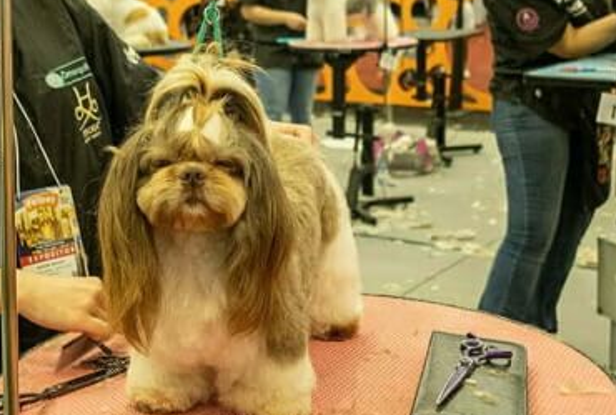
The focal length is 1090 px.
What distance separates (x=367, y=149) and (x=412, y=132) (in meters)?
2.61

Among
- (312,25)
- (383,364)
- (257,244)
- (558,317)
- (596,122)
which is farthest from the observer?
(312,25)

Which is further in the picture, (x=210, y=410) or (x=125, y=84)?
(x=125, y=84)

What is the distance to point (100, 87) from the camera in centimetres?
184

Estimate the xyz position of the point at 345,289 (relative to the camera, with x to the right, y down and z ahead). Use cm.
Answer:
(6, 13, 171)

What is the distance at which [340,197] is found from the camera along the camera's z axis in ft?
5.68

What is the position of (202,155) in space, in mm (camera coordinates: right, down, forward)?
(-124, -60, 1268)

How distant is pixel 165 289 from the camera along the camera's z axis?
135 cm

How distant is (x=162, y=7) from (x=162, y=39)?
5367 mm

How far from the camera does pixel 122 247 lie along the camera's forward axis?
1314 mm

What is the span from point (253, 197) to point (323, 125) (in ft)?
27.4

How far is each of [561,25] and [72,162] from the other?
2224 mm

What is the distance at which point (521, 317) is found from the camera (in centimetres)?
365

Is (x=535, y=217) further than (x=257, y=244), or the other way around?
(x=535, y=217)

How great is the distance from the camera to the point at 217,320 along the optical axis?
4.47 feet

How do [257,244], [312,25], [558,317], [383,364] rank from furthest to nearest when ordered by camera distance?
[312,25] > [558,317] > [383,364] > [257,244]

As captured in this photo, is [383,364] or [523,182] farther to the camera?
[523,182]

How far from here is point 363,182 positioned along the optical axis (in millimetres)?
6644

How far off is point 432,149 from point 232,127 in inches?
257

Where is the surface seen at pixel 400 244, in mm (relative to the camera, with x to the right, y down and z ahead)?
(491, 195, 5829)

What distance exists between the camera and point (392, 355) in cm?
168

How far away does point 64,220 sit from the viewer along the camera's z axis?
1713mm

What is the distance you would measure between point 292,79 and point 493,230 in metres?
1.51
